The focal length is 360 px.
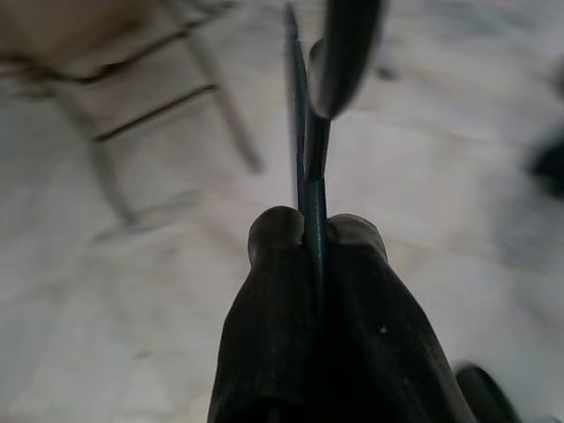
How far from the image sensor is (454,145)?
2.575 feet

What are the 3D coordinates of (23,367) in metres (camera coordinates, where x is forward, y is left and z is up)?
(0.946, 0.707, -0.418)

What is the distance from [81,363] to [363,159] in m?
0.851

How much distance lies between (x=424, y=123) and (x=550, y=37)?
31.2 cm

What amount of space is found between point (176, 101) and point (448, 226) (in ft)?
2.288

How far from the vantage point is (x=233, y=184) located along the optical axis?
866 millimetres

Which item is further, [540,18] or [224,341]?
[540,18]

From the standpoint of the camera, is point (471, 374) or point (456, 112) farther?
point (456, 112)

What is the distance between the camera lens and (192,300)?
81.8cm

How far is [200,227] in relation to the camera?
865 millimetres

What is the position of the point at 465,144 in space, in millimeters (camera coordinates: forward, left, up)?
(782, -391, 144)

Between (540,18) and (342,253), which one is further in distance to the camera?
(540,18)

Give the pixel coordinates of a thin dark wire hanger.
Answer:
[304, 168]

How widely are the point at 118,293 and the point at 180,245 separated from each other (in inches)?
8.34

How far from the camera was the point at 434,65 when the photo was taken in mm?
818

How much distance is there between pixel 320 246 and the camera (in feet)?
0.249

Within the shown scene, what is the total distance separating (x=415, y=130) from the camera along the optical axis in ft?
2.628

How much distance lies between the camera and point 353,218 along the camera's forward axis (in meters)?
0.088
